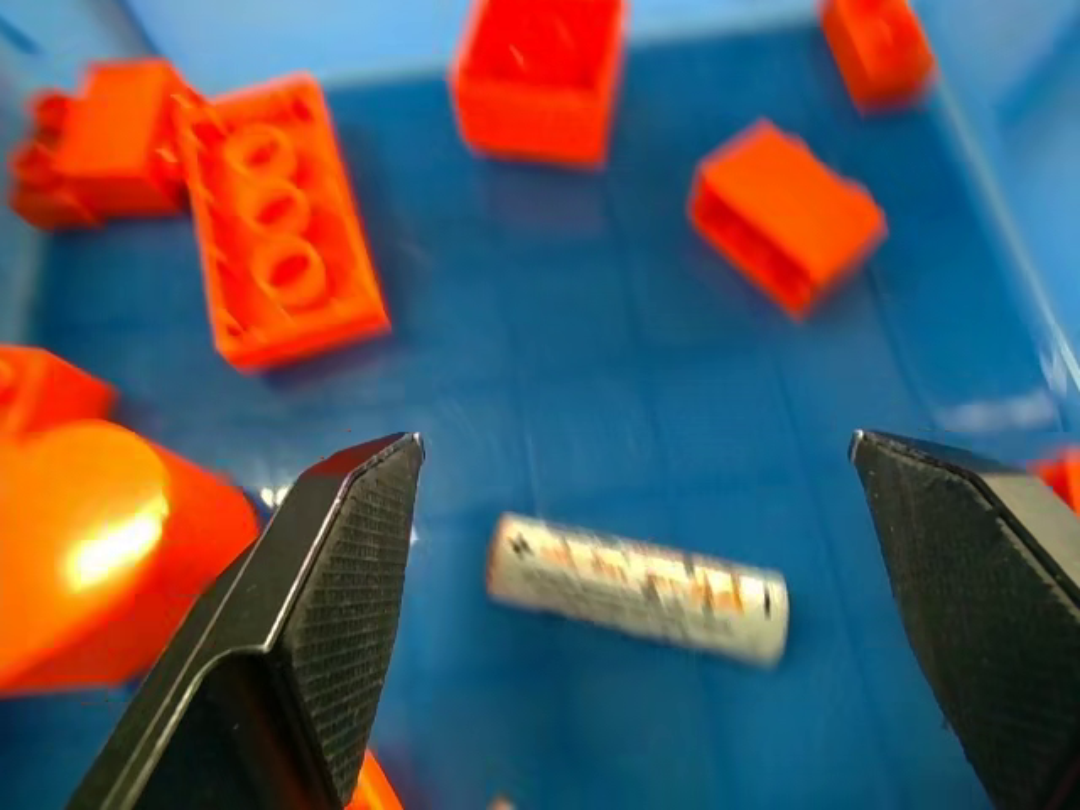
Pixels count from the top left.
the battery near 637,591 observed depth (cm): 11.4
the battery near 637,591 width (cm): 1.6
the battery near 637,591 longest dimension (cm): 5.3
